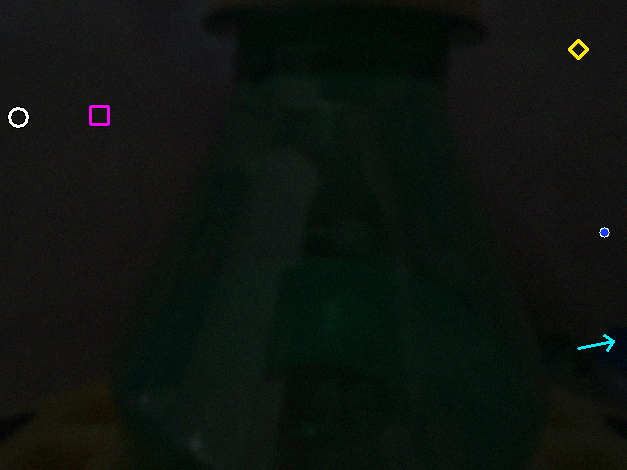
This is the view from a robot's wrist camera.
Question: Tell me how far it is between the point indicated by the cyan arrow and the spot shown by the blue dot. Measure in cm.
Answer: 4.8 centimetres

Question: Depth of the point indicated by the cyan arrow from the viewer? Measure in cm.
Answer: 16.4 centimetres

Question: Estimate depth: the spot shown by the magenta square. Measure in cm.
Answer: 10.1 centimetres

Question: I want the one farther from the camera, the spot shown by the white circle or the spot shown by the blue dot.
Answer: the spot shown by the blue dot

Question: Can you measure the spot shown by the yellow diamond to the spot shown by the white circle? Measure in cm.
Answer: 14.0 centimetres

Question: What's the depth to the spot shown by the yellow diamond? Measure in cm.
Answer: 10.1 centimetres

